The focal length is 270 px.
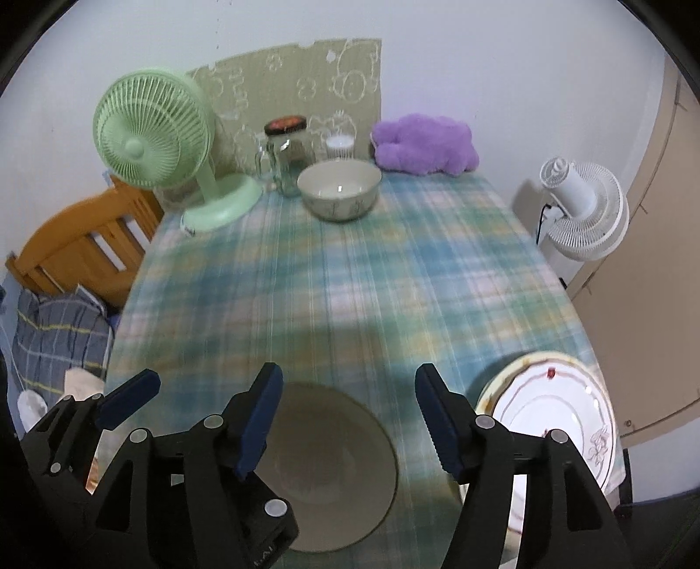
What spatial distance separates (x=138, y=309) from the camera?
1.113 ft

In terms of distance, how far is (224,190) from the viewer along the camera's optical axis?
1.531 feet

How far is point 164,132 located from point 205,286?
23.2cm

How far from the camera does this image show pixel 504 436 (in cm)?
6.5

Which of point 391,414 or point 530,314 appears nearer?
point 391,414

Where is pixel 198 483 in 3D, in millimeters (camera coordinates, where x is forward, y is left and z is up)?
(50, 39, -48)

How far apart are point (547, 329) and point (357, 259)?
0.282 meters

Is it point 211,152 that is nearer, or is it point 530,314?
point 530,314

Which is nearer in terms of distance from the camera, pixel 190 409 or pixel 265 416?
pixel 265 416

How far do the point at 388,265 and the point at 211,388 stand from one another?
0.274m

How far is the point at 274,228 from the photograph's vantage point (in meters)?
0.417

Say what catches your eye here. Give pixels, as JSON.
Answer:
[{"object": "white fan", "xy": [582, 206]}, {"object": "green-rimmed bowl", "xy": [332, 472]}]

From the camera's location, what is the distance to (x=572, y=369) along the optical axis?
0.203m

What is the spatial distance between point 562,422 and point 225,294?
1.457 ft

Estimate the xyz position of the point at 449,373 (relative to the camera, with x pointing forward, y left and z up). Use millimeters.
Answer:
(269, -109, -80)

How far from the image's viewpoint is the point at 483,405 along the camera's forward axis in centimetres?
20.7

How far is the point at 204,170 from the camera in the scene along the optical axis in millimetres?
403

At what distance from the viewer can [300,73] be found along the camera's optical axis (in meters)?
0.369
